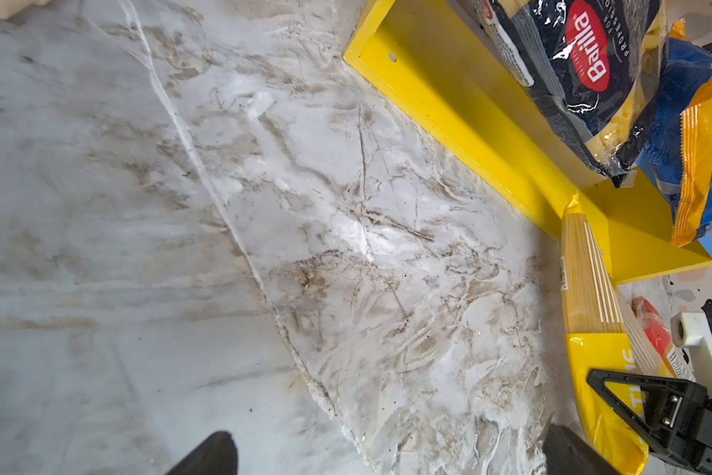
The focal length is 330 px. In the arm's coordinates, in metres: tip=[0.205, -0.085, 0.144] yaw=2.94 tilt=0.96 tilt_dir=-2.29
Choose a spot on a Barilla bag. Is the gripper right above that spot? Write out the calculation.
Barilla bag: pixel (571, 15)
Going straight down, the gripper lands at: (254, 418)
Gap right in the picture ≈ 0.117 m
Gap up in the picture ≈ 0.218 m
Picture right, in the arm's axes = (cos(yaw), sin(yaw)) = (cos(2.94), sin(2.94)) = (-0.980, 0.200)
Picture up, in the arm's axes = (-sin(yaw), cos(yaw)) = (-0.200, -0.980)
Move = gap right × picture right + gap up × picture up = 0.117 × (-0.980, 0.200) + 0.218 × (-0.200, -0.980) = (-0.158, -0.190) m
Goal = tip + move = (0.205, -0.085) + (-0.158, -0.190) = (0.047, -0.275) m
Length of the move = √((-0.158)² + (-0.190)²) = 0.247 m
Lined up (within 0.02 m)? 0.247 ≥ 0.02, so no
